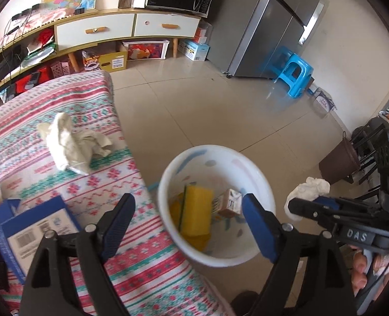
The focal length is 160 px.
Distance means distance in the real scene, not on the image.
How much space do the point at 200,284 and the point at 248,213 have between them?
0.382 ft

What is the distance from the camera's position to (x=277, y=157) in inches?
30.76

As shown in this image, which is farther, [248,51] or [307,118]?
[307,118]

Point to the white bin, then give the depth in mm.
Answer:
[267, 195], 244 mm

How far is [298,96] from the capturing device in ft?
5.082

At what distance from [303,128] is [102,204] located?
58.08 inches

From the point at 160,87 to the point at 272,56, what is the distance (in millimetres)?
1104

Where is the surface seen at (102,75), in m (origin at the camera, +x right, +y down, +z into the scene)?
(-0.208, -0.187, 0.275)

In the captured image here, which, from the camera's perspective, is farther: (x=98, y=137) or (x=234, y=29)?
(x=234, y=29)

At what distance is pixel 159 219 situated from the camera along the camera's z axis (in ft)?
0.551

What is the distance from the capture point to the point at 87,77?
10.12 inches

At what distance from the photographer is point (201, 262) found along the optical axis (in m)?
0.156

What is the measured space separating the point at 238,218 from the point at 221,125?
0.546 meters

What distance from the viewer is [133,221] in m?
0.156

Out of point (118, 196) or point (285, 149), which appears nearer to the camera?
point (118, 196)

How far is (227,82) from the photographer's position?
1069 millimetres

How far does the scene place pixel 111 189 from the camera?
16.5 cm

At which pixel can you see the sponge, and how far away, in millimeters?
[196, 211], 284 millimeters

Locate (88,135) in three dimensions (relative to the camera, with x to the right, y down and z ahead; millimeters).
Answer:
(-127, -26, 157)
